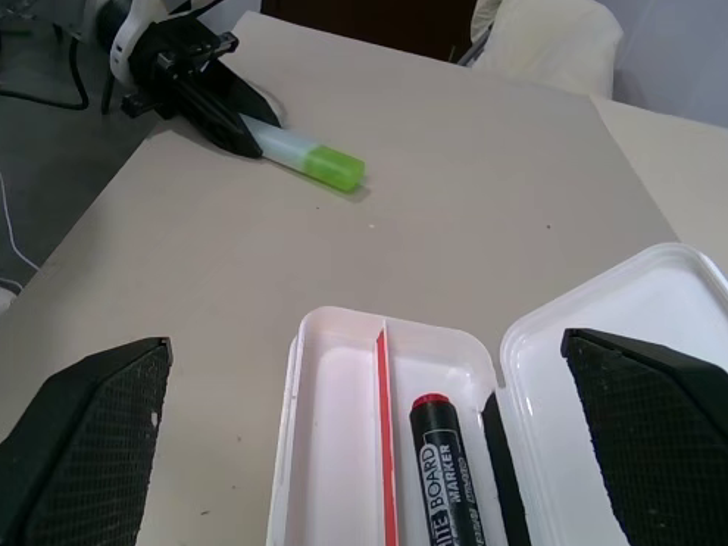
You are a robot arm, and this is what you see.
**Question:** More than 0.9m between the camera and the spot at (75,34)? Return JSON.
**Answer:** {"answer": false}

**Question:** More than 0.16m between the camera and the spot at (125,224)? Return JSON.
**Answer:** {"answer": true}

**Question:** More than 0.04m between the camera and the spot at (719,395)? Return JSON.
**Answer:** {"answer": true}

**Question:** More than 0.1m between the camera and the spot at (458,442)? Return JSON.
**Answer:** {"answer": true}

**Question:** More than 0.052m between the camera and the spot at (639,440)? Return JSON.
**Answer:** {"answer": true}

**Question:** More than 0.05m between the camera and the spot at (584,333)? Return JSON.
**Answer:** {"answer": true}

